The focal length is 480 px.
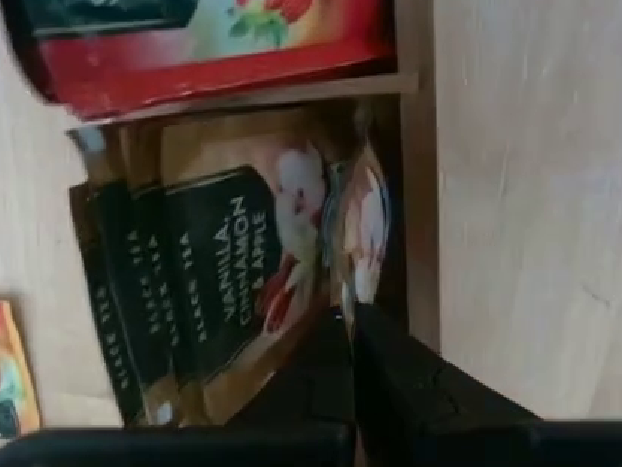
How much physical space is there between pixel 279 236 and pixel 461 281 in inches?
3.35

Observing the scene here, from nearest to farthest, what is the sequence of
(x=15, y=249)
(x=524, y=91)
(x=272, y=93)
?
(x=272, y=93) < (x=524, y=91) < (x=15, y=249)

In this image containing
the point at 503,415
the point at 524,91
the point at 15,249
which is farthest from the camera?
the point at 15,249

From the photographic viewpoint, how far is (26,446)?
35 millimetres

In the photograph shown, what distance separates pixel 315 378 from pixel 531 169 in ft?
0.382

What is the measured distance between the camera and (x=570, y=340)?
0.173 m

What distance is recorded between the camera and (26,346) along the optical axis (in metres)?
0.205

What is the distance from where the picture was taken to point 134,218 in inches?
3.54

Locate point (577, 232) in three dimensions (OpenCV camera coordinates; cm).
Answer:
(8.7, 0.0, 16.0)

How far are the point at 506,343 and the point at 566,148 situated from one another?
2.82 inches

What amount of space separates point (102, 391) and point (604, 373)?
7.93 inches

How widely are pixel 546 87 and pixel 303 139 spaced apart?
8.2 centimetres

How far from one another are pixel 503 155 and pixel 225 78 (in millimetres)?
104

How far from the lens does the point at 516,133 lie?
15.1 centimetres

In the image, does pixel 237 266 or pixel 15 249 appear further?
pixel 15 249

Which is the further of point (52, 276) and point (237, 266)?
point (52, 276)

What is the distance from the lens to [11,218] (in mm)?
184

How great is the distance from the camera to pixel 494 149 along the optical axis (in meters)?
0.154

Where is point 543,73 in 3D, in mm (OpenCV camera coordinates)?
(69, -47, 145)

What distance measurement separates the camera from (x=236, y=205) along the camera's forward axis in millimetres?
103

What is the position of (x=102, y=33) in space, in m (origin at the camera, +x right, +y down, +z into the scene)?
(-0.031, -0.030, 0.071)

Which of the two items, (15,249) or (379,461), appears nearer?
(379,461)

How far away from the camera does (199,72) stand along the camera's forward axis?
0.080 meters
